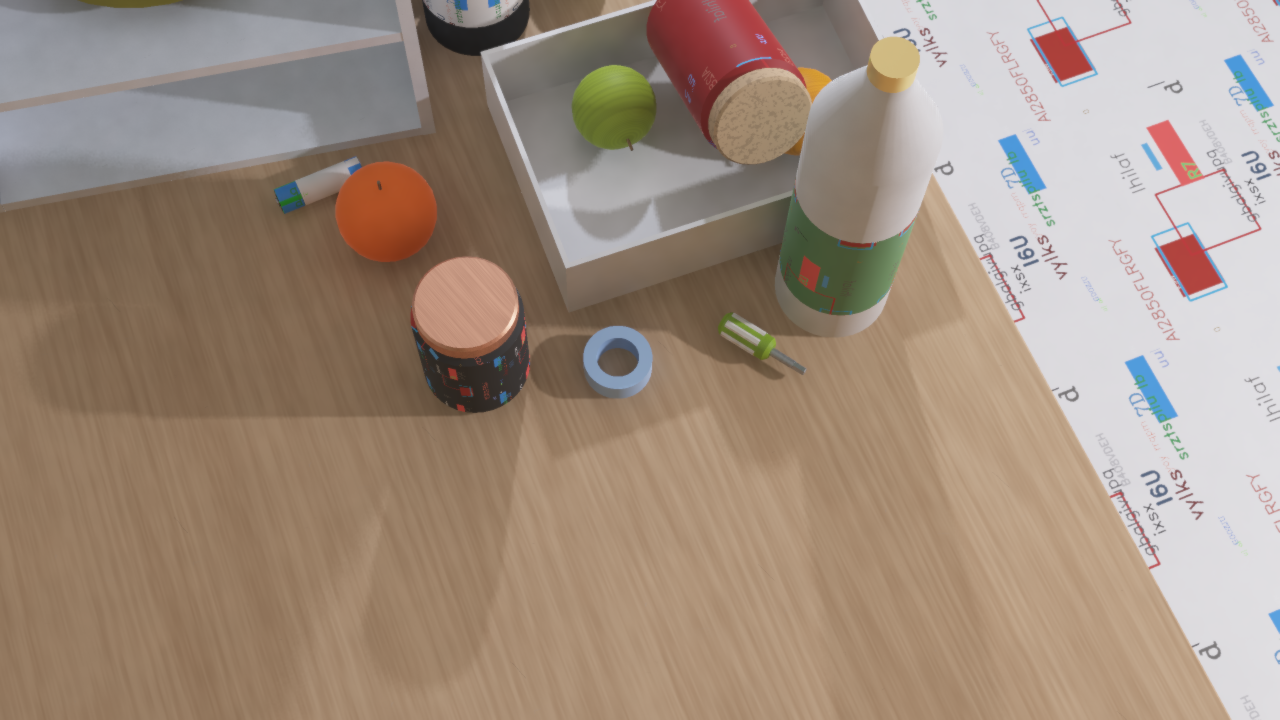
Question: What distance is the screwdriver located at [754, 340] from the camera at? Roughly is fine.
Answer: 1.2m.

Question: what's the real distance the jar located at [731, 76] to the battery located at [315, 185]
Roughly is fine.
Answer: 0.3m.

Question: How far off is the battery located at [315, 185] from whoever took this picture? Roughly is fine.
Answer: 1.3m.

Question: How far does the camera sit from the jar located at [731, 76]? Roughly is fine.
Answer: 1.2m.

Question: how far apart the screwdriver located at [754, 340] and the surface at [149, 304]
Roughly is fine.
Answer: 0.5m.

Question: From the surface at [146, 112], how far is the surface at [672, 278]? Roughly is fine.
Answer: 0.4m.

